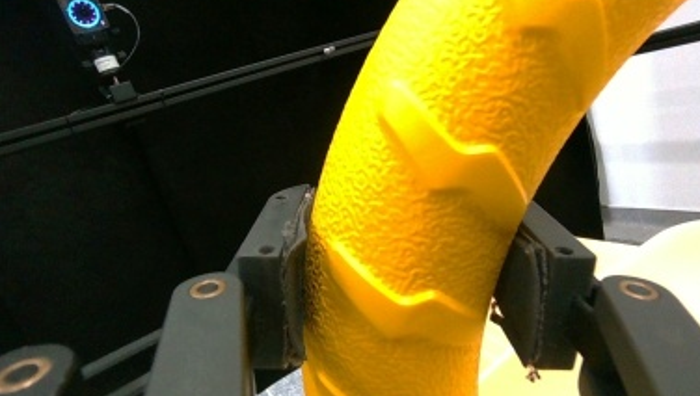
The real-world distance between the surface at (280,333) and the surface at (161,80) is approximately 1.065 m.
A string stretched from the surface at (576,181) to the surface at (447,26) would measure 1.808 m.
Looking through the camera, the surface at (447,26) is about 0.064 m away.
